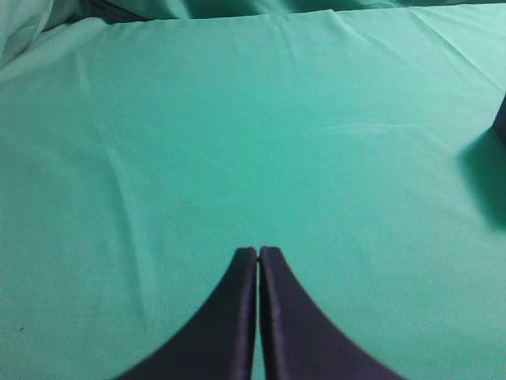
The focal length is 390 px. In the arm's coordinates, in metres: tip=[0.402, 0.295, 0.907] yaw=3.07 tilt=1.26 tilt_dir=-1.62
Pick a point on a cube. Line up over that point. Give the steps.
Cube: pixel (502, 119)
Spot straight below the gripper: below the picture
Error right in the picture ≈ 0.223 m
Error up in the picture ≈ 0.247 m
Picture right, in the arm's axes = (cos(yaw), sin(yaw)) = (cos(3.07), sin(3.07)) = (-0.997, 0.072)
Picture up, in the arm's axes = (-sin(yaw), cos(yaw)) = (-0.072, -0.997)
Move = error right × picture right + error up × picture up = 0.223 × (-0.997, 0.072) + 0.247 × (-0.072, -0.997) = (-0.240, -0.230) m
New position = tip + move = (0.402, 0.295) + (-0.240, -0.230) = (0.162, 0.065) m
Length of the move = √((-0.240)² + (-0.230)²) = 0.332 m
Lined up to begin with (within 0.02 m)? 0.332 ≥ 0.02, so no
